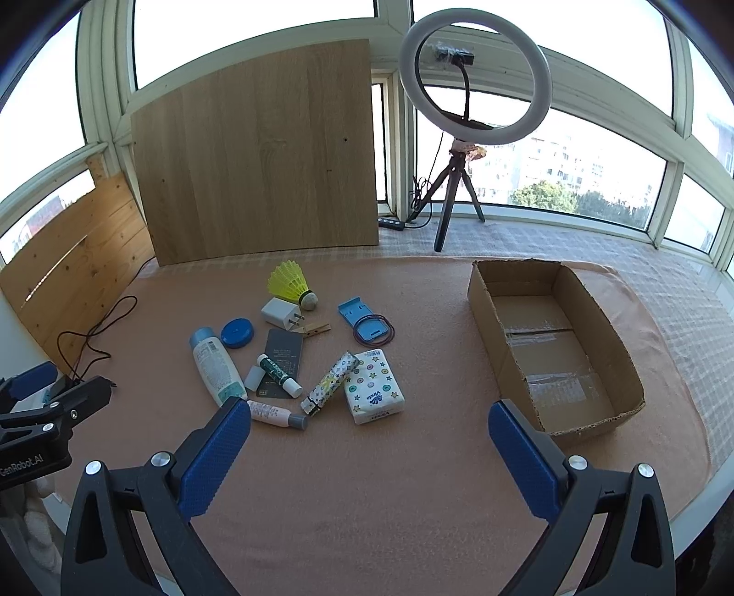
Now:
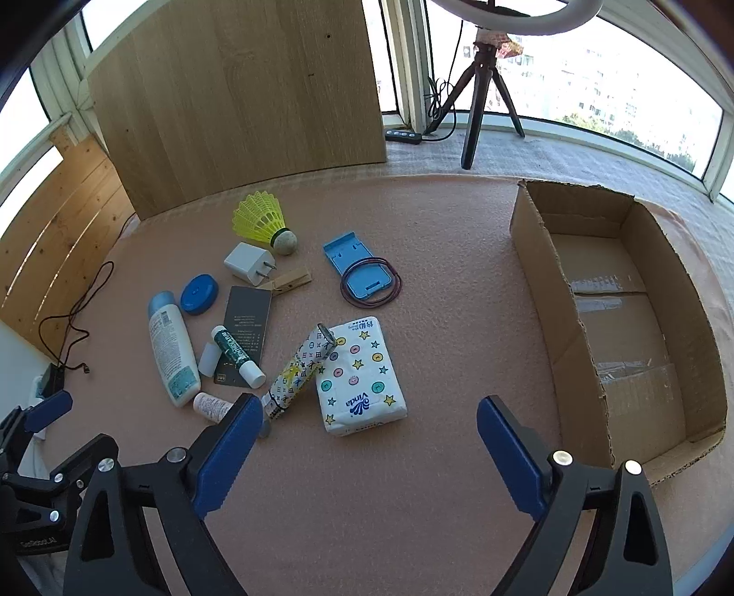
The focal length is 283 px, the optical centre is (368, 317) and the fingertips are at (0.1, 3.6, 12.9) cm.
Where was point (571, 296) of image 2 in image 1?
[505, 336]
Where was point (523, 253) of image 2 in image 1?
[475, 311]
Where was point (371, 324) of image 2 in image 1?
[379, 353]
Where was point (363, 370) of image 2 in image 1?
[376, 379]
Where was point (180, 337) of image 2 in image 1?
[227, 362]
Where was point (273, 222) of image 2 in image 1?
[300, 285]
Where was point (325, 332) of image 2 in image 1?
[352, 355]
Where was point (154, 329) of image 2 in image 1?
[201, 354]
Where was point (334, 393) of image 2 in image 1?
[358, 392]
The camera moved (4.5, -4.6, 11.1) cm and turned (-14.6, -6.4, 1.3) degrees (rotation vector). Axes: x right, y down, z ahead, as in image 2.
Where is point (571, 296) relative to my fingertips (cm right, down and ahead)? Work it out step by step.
Same point in image 1: (505, 336)
Lens distortion: too large to triangulate
Depth ≈ 14.3 cm
Right of the camera ≈ 12.6 cm
Down from the camera ≈ -1.3 cm
From the fingertips = (right, down, depth) - fingertips = (12.6, -1.3, 14.3) - (0.1, 3.6, 12.9) = (12.5, -4.9, 1.4) cm
Between the fingers? no
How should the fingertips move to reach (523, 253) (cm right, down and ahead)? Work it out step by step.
Same point in image 1: (475, 311)
Lens distortion: too large to triangulate
Depth ≈ 22.5 cm
Right of the camera ≈ 14.0 cm
Down from the camera ≈ -5.8 cm
From the fingertips = (right, down, depth) - fingertips = (14.0, -5.8, 22.5) - (0.1, 3.6, 12.9) = (13.9, -9.4, 9.6) cm
Between the fingers? no
